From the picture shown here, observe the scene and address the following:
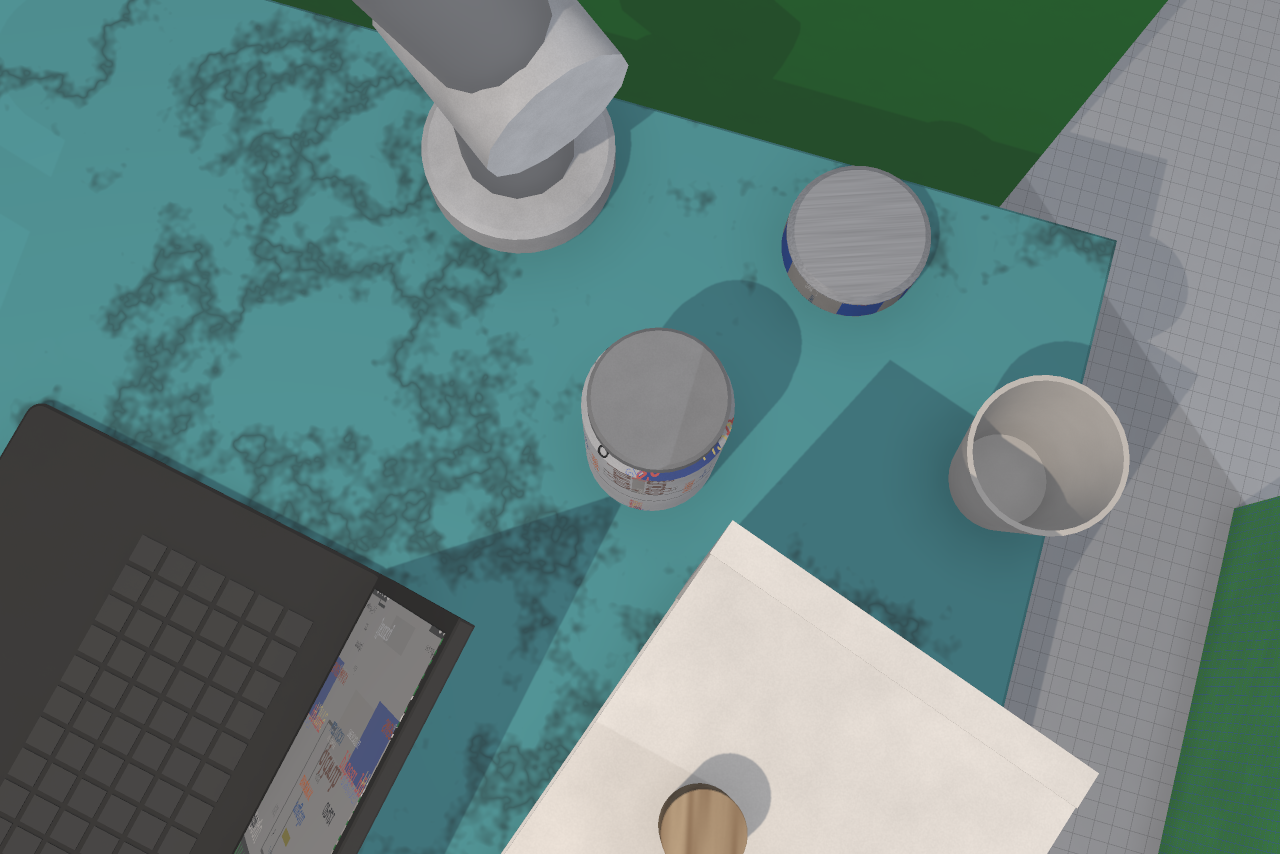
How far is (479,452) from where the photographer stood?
847 mm

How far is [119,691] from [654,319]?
37.3 centimetres

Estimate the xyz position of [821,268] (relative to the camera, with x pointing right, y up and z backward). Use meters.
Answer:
(0.105, 0.092, -0.834)

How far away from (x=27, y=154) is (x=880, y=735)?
643 millimetres

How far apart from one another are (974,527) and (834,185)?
0.713ft

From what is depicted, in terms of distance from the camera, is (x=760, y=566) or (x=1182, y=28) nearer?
(x=760, y=566)

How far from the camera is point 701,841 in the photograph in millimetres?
485

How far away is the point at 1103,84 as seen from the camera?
157.8cm

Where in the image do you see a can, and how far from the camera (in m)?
[855,240], 0.838 m

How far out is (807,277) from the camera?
836mm

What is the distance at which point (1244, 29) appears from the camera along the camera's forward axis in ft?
5.223

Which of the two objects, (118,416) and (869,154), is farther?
(869,154)

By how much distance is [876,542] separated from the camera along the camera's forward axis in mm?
842

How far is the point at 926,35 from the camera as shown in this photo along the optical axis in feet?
3.637

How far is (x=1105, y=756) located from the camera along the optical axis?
1.452m

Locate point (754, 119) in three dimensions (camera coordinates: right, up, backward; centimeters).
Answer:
(10.8, 29.1, -135.8)

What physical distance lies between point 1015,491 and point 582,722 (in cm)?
28.7

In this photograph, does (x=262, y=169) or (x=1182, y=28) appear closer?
(x=262, y=169)
